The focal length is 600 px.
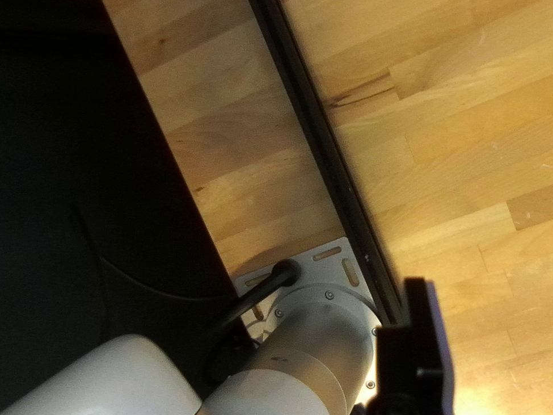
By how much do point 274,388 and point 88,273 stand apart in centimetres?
56.4

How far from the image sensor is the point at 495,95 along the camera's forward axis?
0.48 m

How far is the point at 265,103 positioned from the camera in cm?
55.4

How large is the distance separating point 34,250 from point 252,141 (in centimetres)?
41.8

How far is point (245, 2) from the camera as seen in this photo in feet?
1.78

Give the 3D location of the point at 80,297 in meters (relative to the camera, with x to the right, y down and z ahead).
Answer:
(-0.268, 0.126, 0.868)

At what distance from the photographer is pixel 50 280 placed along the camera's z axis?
33.04 inches

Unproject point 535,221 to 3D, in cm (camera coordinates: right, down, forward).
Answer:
(21.9, 1.1, 48.7)

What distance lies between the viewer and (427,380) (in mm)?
106

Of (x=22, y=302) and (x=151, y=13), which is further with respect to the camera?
(x=22, y=302)

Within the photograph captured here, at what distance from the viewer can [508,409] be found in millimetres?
525

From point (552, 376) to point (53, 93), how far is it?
0.80m

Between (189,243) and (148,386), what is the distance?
0.77m

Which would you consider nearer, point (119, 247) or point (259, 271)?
point (259, 271)

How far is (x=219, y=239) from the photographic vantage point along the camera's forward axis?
0.60 metres

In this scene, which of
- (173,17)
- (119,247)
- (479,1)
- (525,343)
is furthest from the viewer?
(119,247)

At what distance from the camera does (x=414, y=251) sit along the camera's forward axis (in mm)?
529

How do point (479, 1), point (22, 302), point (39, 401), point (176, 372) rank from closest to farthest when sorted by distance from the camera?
point (39, 401)
point (176, 372)
point (479, 1)
point (22, 302)

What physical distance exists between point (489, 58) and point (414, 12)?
0.07 m

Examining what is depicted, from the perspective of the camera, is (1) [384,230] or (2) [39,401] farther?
(1) [384,230]

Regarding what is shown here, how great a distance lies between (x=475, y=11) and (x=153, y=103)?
0.987 ft

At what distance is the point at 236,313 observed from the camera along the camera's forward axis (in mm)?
552

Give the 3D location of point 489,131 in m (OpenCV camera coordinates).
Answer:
(0.178, -0.063, 0.488)
